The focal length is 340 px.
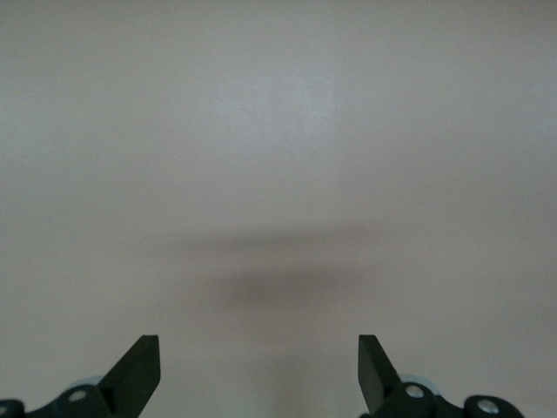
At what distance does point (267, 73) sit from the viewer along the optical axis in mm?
545

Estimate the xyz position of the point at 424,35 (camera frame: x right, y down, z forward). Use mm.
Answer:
(229, -284, 535)

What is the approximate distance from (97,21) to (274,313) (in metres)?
0.568

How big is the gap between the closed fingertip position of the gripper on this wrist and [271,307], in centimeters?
45.8

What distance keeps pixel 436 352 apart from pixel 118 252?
0.606 meters

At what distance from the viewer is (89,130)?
56.0 cm

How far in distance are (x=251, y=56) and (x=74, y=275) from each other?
0.491 meters

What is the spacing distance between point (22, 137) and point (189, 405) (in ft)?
1.856

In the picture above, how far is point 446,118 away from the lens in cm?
55.5

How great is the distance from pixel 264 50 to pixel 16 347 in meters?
0.694

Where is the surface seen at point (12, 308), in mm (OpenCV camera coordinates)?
(-491, 175, 611)

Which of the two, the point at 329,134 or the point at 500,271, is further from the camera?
the point at 500,271

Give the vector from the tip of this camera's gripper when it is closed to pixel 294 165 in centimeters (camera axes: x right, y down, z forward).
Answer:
(3.3, -14.1, 40.4)

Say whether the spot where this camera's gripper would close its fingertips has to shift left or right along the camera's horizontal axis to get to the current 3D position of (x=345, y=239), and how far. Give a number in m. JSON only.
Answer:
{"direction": "right", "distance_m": 0.123}

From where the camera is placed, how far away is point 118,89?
0.549 meters

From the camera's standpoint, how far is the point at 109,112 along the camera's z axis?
55.6 centimetres

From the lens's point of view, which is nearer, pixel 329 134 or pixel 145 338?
pixel 145 338

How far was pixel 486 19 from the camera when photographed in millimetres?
531

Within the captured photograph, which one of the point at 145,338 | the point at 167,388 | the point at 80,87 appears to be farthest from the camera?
the point at 167,388

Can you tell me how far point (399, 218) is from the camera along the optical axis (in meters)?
0.582

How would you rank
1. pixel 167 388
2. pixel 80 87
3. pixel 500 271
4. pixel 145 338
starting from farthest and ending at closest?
1. pixel 167 388
2. pixel 500 271
3. pixel 80 87
4. pixel 145 338

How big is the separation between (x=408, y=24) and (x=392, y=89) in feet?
0.332

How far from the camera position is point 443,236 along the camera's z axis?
0.587 m

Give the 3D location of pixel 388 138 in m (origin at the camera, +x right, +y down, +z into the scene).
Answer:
(0.179, -0.123, 0.561)

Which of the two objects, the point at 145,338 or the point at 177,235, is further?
the point at 177,235

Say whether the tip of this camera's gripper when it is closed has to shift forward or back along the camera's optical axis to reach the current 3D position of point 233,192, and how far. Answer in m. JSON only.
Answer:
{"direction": "forward", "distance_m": 0.411}

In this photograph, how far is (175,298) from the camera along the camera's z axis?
0.607 m
